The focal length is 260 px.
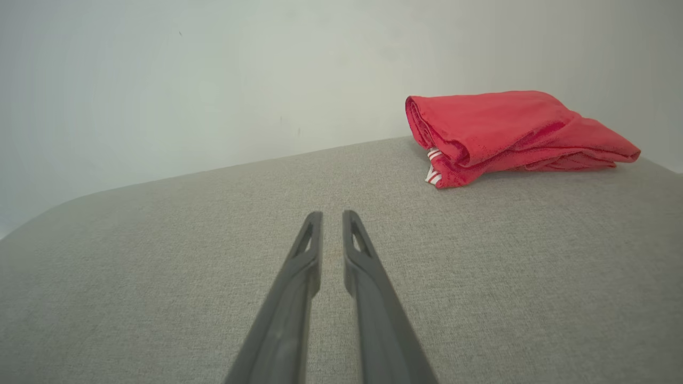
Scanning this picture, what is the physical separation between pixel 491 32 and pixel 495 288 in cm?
56.1

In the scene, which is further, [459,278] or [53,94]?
[53,94]

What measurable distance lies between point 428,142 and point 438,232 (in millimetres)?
145

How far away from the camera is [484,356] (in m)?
0.153

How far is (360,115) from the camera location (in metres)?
0.604

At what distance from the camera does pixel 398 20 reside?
508 millimetres

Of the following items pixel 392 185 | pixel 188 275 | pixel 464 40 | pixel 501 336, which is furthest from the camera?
pixel 464 40

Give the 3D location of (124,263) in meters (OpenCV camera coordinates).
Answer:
(-0.228, 0.053, 0.268)

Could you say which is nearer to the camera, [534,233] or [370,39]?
[534,233]

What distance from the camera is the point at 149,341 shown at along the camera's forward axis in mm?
193

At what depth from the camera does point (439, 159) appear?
29.5cm

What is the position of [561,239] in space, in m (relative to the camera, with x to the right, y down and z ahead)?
(0.175, 0.022, 0.207)

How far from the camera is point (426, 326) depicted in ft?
0.561

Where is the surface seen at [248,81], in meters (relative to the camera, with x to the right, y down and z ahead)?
(-0.206, -0.287, 0.572)

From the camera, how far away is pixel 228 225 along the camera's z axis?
29.4cm

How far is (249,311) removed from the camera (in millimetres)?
201

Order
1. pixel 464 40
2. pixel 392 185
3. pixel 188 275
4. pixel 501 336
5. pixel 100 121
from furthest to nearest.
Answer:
1. pixel 100 121
2. pixel 464 40
3. pixel 392 185
4. pixel 188 275
5. pixel 501 336

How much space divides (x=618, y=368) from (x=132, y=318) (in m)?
0.333

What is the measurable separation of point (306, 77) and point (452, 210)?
1.524 feet

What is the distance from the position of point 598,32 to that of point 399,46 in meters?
0.403

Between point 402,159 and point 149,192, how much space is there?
1.327 ft

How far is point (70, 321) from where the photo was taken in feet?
0.716

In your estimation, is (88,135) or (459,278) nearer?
(459,278)
